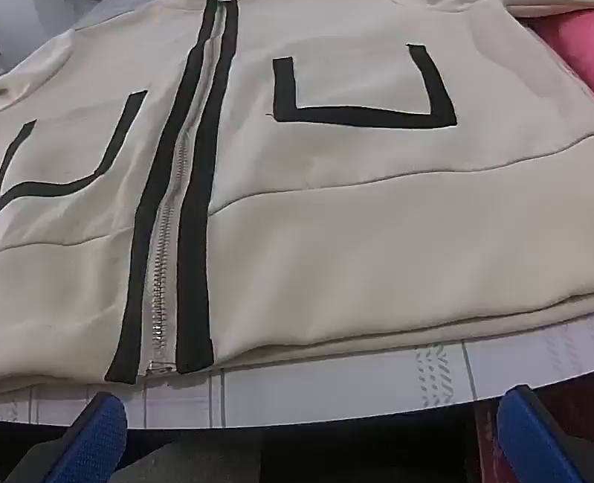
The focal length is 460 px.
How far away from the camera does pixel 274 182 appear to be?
0.249 m

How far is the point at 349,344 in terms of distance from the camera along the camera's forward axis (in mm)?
178

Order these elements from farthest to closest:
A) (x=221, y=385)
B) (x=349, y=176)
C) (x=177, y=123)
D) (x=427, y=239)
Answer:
(x=177, y=123)
(x=349, y=176)
(x=427, y=239)
(x=221, y=385)

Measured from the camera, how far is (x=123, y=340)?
192 mm

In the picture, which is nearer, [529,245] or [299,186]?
[529,245]

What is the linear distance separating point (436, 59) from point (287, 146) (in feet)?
0.470

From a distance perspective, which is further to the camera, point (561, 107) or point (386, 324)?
point (561, 107)

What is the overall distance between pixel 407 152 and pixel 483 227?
0.070 meters

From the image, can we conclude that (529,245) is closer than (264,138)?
Yes

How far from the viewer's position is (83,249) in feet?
0.778

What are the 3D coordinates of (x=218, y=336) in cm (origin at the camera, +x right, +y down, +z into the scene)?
(-3.3, 4.0, 18.9)

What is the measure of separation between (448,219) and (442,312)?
0.178ft

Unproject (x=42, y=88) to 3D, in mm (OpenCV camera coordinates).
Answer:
(-279, -171, 430)

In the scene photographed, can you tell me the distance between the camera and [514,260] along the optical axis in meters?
0.187

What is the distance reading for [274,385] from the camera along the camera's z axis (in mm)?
173

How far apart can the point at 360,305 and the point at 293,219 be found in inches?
2.46

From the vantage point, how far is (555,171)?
0.716ft

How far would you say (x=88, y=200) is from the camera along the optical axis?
263mm

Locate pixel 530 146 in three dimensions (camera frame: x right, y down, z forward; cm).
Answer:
(13.3, -5.6, 23.6)

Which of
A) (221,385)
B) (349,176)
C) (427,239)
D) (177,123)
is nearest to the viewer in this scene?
(221,385)

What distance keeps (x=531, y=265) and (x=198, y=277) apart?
15.1 centimetres

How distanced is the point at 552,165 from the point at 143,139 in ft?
0.853

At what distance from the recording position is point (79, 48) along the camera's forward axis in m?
0.492
